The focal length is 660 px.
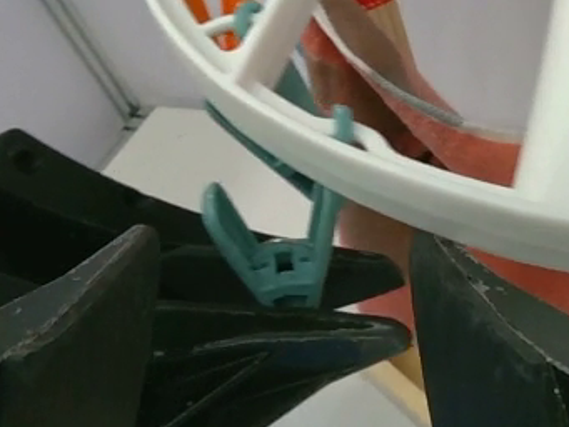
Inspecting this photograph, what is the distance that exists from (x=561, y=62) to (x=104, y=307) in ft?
0.335

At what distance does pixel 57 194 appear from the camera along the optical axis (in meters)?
0.183

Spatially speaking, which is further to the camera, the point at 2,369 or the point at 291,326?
the point at 291,326

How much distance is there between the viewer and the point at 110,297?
110 millimetres

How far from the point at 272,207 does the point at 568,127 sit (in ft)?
2.244

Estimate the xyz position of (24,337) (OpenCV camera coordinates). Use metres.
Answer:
(-0.033, 0.016, 0.085)

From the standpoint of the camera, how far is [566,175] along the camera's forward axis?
0.124 m

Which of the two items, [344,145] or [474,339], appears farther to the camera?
[344,145]

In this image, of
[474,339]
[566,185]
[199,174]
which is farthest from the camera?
[199,174]

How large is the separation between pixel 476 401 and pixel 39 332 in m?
0.063

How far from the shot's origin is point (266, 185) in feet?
2.747

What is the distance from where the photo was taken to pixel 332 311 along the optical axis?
18.7cm

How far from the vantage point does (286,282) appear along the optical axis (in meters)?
0.189

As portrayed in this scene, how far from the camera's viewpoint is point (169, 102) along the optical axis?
1064mm

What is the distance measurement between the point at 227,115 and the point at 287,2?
0.036 meters

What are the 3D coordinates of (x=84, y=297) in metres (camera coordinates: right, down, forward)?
(-0.030, 0.012, 0.100)

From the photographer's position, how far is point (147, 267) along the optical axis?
0.136m

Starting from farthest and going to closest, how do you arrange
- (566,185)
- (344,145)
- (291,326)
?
(291,326), (344,145), (566,185)

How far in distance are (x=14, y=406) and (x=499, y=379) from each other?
60 mm

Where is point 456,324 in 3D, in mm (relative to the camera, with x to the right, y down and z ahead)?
(28, 18, 110)

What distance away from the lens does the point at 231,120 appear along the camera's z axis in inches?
6.69

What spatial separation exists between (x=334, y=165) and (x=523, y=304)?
0.060 metres

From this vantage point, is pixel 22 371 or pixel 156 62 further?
pixel 156 62
